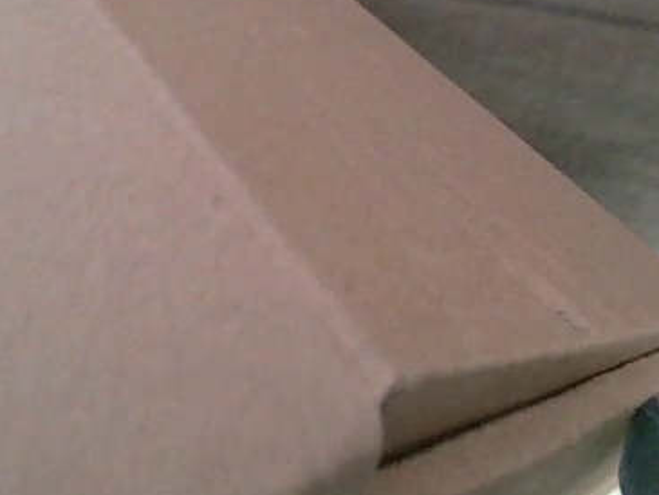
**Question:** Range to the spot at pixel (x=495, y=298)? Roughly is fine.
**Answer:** Approximately 84 millimetres.

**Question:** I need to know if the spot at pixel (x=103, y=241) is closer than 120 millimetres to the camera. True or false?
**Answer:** True.

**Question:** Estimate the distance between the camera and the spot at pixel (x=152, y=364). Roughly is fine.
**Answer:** Approximately 62 millimetres.

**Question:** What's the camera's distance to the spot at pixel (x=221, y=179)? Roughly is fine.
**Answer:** Approximately 75 millimetres.

